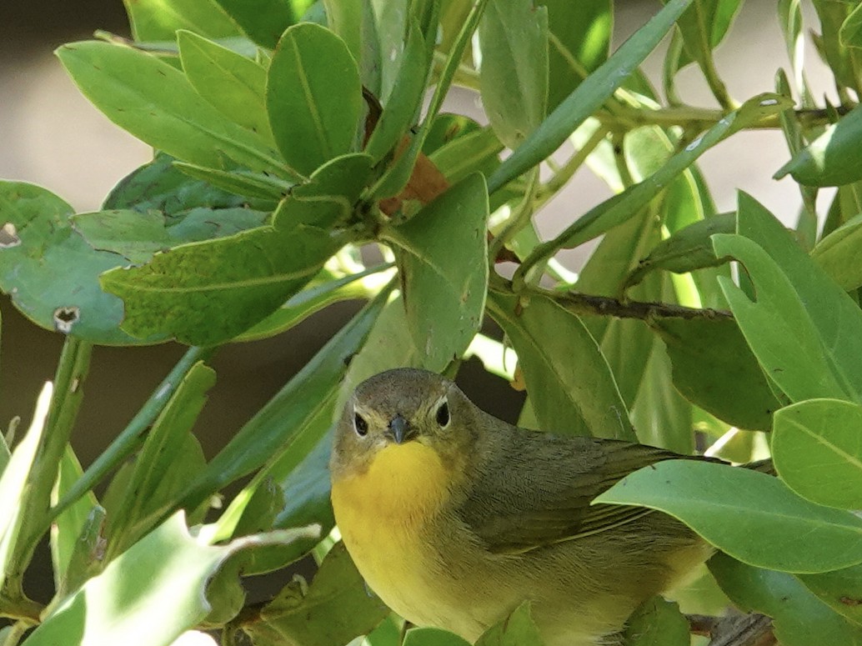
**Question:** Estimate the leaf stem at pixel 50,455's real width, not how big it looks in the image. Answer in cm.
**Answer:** Best guess: 0.4 centimeters.

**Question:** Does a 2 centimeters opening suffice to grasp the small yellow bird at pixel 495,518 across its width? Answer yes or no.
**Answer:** No.

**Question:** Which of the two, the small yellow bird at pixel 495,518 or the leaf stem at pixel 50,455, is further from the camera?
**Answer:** The small yellow bird is the farther one.

